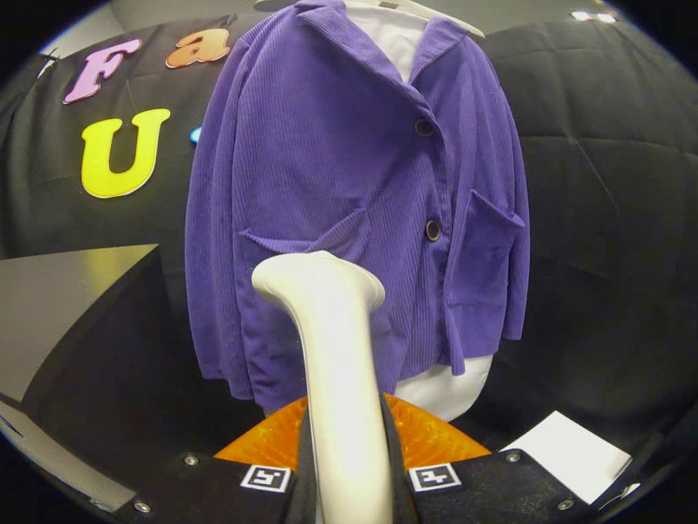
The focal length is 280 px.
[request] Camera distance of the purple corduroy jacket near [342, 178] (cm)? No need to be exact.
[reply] 27 cm.
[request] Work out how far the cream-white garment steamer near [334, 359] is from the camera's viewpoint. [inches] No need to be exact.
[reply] 5 in.
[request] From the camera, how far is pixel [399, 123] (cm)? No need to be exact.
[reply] 26 cm.
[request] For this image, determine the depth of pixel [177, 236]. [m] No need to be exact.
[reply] 0.71 m.
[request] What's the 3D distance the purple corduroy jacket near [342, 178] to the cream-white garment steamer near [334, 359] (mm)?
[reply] 206 mm.
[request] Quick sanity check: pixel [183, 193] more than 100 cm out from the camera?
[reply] Nope.
